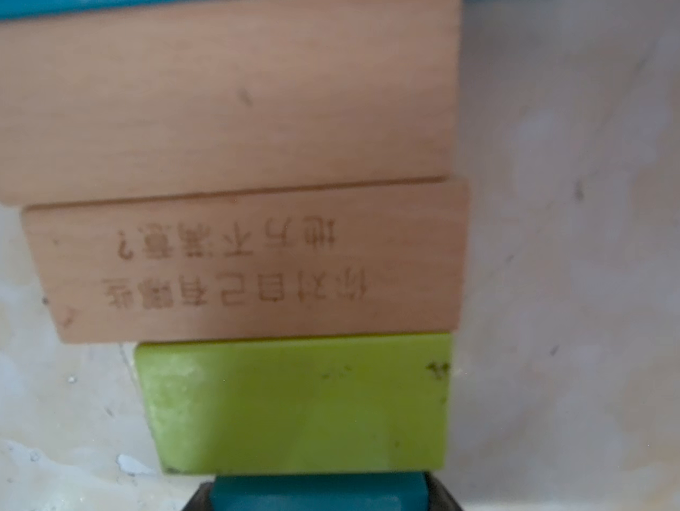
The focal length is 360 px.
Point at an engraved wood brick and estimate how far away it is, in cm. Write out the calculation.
Position in the image: (328, 261)
Edge pixels: (244, 195), (253, 338)
Span in the image = sqrt((253 - 244)^2 + (338 - 195)^2) = 143 px
Actual span ≈ 2.4 cm
Depth = focal length * actual span / span in the image = 360 * 2.4 / 143 = 6.0 cm
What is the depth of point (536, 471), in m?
0.092
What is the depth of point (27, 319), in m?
0.085
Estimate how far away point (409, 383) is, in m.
0.068
